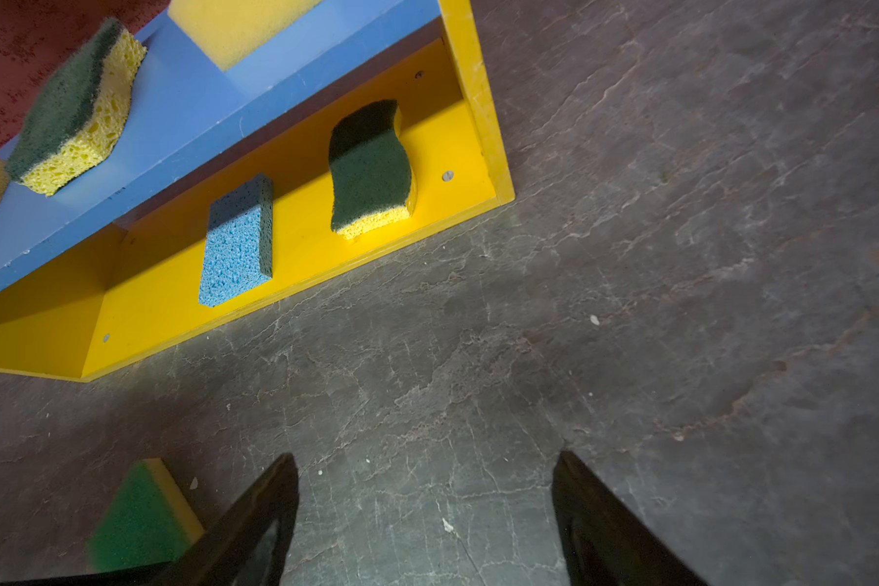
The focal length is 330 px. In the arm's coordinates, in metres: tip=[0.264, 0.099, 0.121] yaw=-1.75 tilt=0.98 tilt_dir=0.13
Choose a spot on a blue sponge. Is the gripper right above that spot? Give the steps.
Blue sponge: pixel (237, 252)
Spot straight below the gripper: (503, 467)
Offset right in the picture: about -0.226 m
Offset up in the picture: about 0.168 m
Picture right, in the arm's axes = (cos(yaw), sin(yaw)) = (cos(-1.75), sin(-1.75)) = (-0.178, -0.984)
Picture up, in the arm's axes = (-sin(yaw), cos(yaw)) = (0.984, -0.178)
Move = offset right * picture right + offset up * picture up = -0.226 * (-0.178, -0.984) + 0.168 * (0.984, -0.178) = (0.206, 0.192) m
New position = tip + move = (0.264, 0.099) + (0.206, 0.192) = (0.470, 0.291) m
Distance to move = sqrt(0.206^2 + 0.192^2) = 0.282 m
Lined up (within 0.02 m)? 0.282 >= 0.02, so no
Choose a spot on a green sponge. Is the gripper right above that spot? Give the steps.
Green sponge: pixel (372, 172)
Spot straight below the gripper: (503, 467)
Offset right in the picture: about -0.073 m
Offset up in the picture: about 0.193 m
Picture right, in the arm's axes = (cos(yaw), sin(yaw)) = (cos(-1.75), sin(-1.75)) = (-0.178, -0.984)
Picture up, in the arm's axes = (-sin(yaw), cos(yaw)) = (0.984, -0.178)
Move = offset right * picture right + offset up * picture up = -0.073 * (-0.178, -0.984) + 0.193 * (0.984, -0.178) = (0.203, 0.037) m
New position = tip + move = (0.264, 0.099) + (0.203, 0.037) = (0.467, 0.136) m
Distance to move = sqrt(0.203^2 + 0.037^2) = 0.206 m
Lined up (within 0.02 m)? 0.206 >= 0.02, so no
